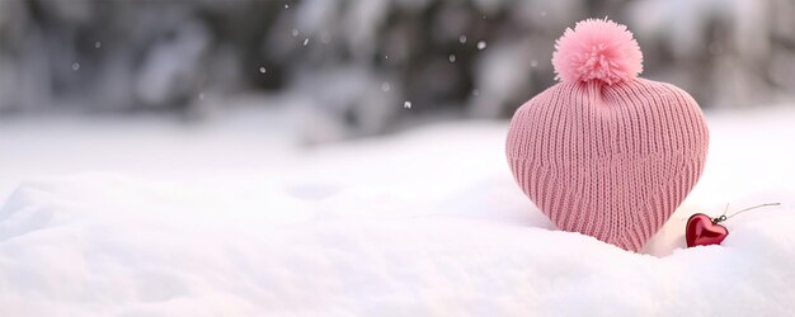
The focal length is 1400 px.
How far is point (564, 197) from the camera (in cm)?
164.4
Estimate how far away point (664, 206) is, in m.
1.657
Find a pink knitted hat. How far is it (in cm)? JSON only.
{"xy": [607, 141], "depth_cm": 161.5}
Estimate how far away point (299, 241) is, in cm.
151.4
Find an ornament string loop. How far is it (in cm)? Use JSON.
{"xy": [739, 212], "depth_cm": 171.8}
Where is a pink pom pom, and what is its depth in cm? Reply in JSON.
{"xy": [597, 53], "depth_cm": 165.6}
